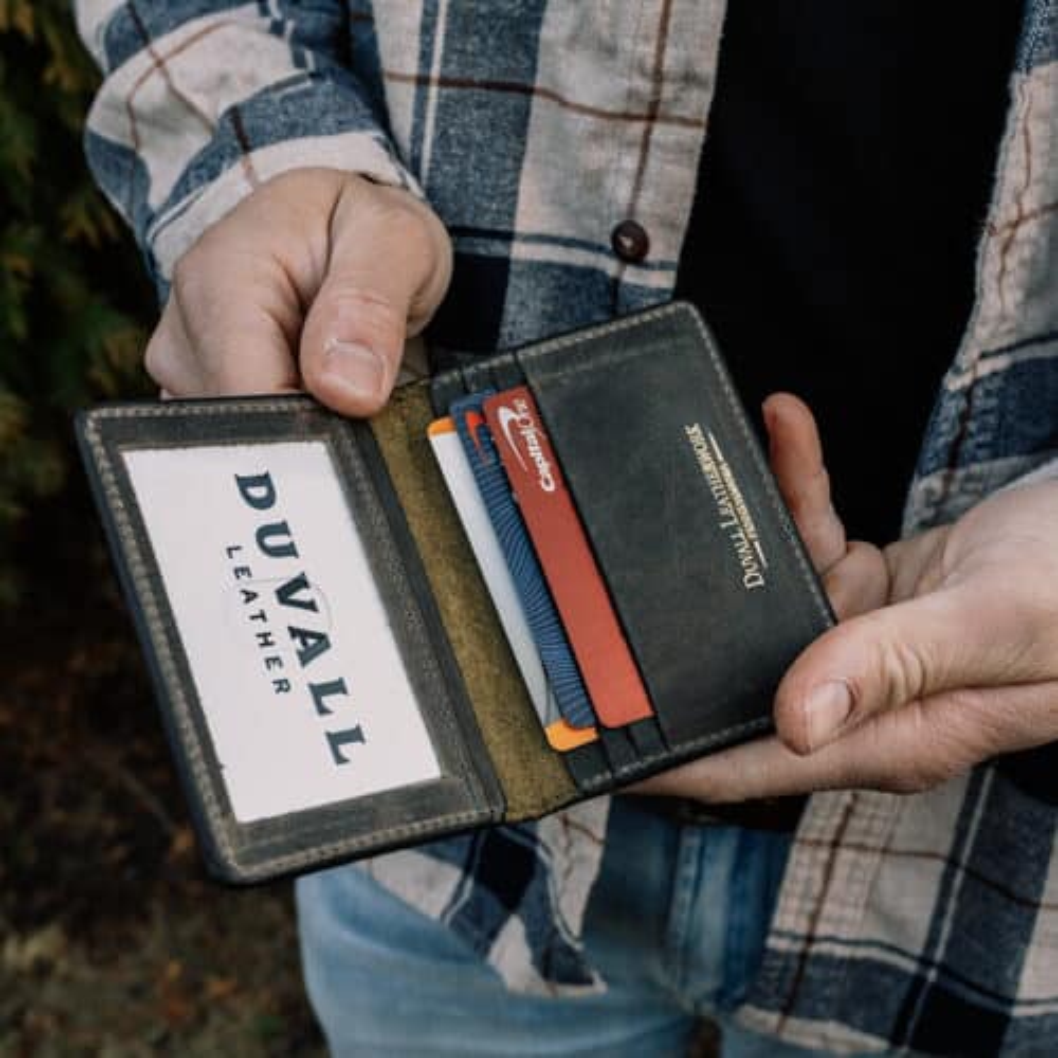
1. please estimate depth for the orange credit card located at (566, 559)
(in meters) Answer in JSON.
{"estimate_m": 0.460}
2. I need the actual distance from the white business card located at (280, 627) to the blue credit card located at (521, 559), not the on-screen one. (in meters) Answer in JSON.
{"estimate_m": 0.063}
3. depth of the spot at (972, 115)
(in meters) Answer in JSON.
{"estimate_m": 0.459}
